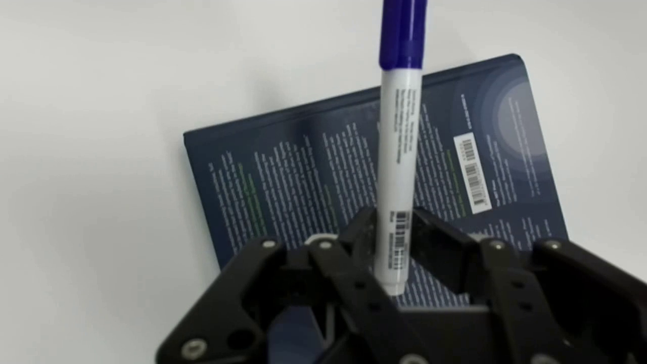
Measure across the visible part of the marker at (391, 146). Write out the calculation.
Physical size: about 1.5 cm
Edges: (378, 146), (417, 148)
Size in pixels = sqrt((417 - 378)^2 + (148 - 146)^2) = 39 px
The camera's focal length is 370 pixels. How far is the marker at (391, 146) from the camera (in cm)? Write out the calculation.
Depth = focal length * physical size / size in pixels = 370 * 1.5 / 39 = 14.2 cm
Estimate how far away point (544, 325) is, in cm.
8.0
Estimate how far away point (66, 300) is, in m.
0.262
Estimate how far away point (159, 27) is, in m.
0.274
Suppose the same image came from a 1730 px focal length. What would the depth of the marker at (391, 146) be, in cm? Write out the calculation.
Depth = focal length * physical size / size in pixels = 1730 * 1.5 / 39 = 66.5 cm
